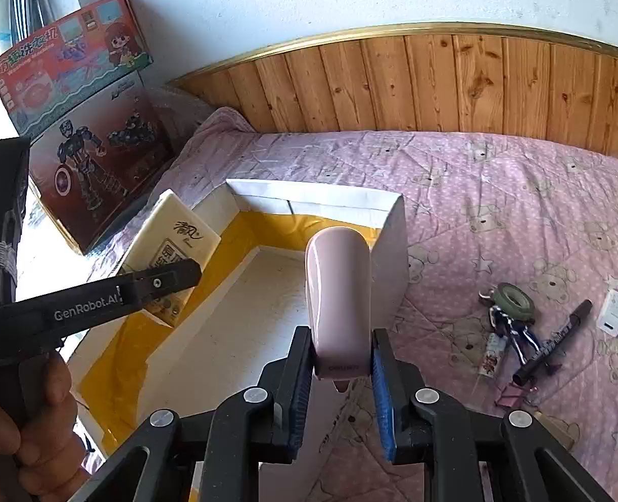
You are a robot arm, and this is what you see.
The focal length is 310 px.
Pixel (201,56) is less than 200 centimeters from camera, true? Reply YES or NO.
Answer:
YES.
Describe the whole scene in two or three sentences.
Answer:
A black two-fingered gripper holds a smooth, rounded object in front of an open white box on a bed. A few small items lie on the patterned sheet to the right, and colourful toy boxes are stacked at the upper left. A wood-panelled headboard runs along the wall behind the bed.
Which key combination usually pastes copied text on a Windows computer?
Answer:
Ctrl+V
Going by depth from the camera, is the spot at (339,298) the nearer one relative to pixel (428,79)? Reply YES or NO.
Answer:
YES.
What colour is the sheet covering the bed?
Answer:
Pink
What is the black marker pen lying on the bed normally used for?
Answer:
Writing or drawing
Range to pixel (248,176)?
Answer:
62.7 centimeters.
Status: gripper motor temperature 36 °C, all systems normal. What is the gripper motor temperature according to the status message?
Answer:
36 °C
